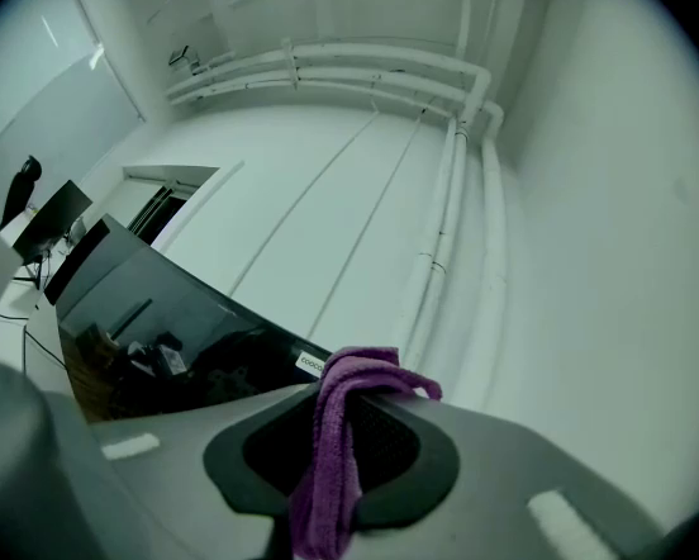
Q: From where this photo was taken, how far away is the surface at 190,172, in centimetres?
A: 97.2 cm
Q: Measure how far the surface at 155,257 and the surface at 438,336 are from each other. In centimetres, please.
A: 61.1 cm
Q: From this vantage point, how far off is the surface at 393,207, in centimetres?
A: 72.8 cm
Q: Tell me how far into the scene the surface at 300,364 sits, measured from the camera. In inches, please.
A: 4.6 in
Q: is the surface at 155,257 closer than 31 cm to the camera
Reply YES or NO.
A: YES
